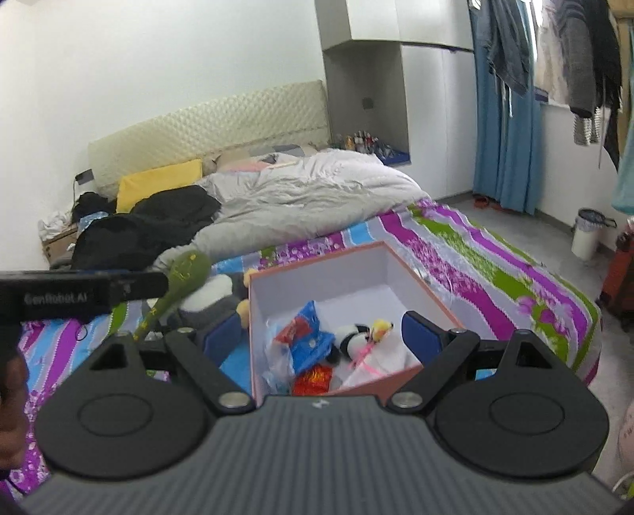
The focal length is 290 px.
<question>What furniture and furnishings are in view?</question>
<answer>Bed, wardrobe, curtains, bedside table</answer>
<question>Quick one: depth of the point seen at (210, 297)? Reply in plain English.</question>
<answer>0.574 metres or so.</answer>
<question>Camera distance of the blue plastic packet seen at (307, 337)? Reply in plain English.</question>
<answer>Estimated at 0.478 metres.</answer>
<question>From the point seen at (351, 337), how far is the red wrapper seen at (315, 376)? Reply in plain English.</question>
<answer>Best guess: 0.097 metres.</answer>
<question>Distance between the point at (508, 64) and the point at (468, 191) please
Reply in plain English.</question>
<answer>1.467 metres or so.</answer>
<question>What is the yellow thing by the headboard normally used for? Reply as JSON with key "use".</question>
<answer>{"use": "resting the head on"}</answer>
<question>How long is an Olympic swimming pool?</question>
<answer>An Olympic swimming pool is 50 metres long.</answer>
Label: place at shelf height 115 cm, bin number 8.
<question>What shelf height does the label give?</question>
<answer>115 cm</answer>
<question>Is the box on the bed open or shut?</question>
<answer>The box is open.</answer>
